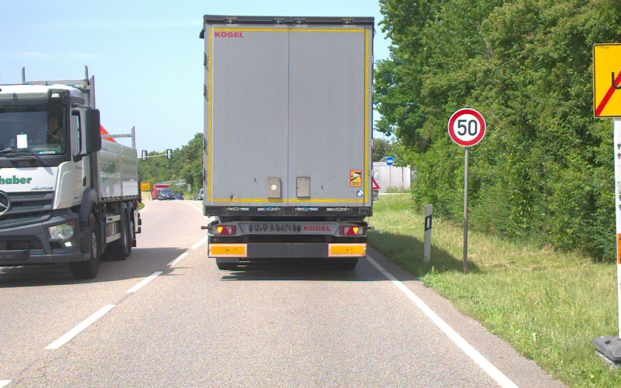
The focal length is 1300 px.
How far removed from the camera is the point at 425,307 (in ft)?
51.3

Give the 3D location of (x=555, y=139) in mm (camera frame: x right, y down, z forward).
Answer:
(4744, -1046, 25213)

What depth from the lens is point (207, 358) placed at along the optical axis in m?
11.2

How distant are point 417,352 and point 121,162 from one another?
12.2m

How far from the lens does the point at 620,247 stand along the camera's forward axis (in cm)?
2060

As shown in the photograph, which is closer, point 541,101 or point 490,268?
point 490,268

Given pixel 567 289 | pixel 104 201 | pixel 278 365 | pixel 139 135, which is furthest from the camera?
pixel 139 135

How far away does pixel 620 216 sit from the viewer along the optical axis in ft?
67.3

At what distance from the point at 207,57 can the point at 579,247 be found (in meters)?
8.76

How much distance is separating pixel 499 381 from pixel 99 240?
12.0 metres

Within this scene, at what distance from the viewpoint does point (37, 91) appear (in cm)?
2122

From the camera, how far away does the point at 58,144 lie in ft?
69.4

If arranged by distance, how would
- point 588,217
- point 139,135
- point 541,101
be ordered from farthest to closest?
point 139,135 → point 541,101 → point 588,217

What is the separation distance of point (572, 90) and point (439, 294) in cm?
710

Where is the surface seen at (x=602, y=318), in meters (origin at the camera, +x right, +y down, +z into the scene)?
(3.03, 1.28, 13.47)

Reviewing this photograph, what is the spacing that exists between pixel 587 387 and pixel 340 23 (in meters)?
10.2

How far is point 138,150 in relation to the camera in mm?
26237

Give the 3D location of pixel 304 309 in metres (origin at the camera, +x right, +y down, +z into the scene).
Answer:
(-0.06, 1.35, 15.19)

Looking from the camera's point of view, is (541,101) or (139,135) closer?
(541,101)

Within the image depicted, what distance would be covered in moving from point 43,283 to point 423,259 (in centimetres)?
690

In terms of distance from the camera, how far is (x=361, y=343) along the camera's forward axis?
40.3ft

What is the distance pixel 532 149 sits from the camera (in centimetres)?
2672

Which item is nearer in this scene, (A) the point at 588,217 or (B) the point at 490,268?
(B) the point at 490,268
